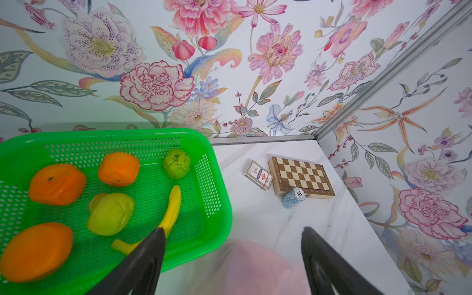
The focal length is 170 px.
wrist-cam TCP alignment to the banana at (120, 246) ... 21.1 centimetres left and 21.4 centimetres down.
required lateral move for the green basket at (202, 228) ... Left.
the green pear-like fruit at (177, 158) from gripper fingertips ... 33.5 centimetres.
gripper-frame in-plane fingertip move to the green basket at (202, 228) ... 7.1 centimetres left and 25.8 centimetres down.
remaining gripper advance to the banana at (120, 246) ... 13.8 centimetres.
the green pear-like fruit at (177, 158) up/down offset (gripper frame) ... 12.2 centimetres down.
